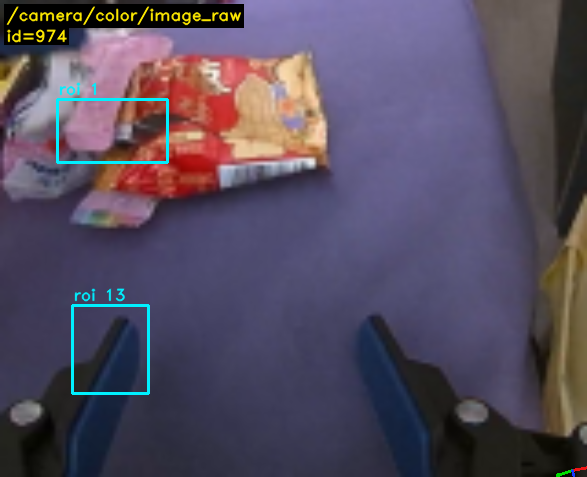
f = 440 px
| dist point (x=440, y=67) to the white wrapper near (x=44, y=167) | 20.3 centimeters |
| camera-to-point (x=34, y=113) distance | 16.5 centimeters |
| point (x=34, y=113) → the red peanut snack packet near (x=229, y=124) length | 9.0 centimeters |
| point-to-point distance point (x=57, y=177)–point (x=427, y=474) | 19.2 centimeters |
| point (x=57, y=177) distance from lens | 18.5 centimeters |
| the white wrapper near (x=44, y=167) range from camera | 18.6 centimeters |
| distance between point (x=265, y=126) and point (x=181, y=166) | 3.8 centimeters |
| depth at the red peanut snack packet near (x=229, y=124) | 16.4 centimeters |
